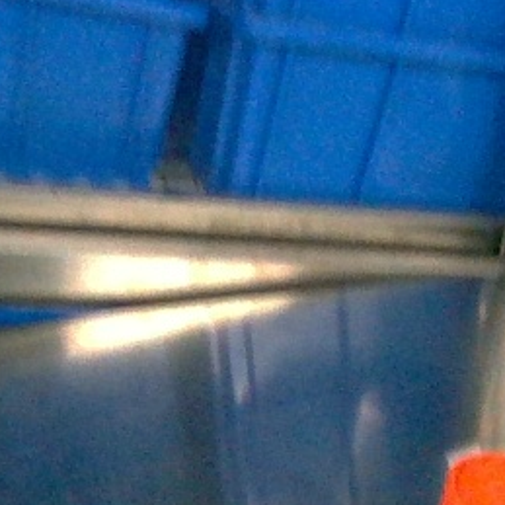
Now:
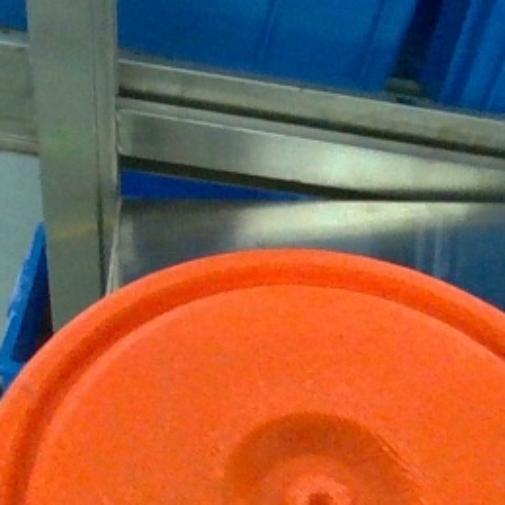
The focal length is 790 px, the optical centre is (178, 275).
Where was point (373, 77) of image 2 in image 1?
[136, 171]
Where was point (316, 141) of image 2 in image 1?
[79, 247]
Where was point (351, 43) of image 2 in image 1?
[110, 137]
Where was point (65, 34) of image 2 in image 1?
out of view
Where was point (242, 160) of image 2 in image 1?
out of view
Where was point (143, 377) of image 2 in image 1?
moved
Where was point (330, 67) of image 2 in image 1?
[91, 163]
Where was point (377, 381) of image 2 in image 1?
moved
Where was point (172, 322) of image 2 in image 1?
moved
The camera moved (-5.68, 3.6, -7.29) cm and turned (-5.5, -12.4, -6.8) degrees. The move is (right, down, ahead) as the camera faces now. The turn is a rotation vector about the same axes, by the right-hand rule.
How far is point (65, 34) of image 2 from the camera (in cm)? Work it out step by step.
In image 1: out of view, so can't triangulate
Depth ≈ 58.4 cm
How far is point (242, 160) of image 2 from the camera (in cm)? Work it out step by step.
In image 1: out of view, so can't triangulate
Depth ≈ 66.2 cm
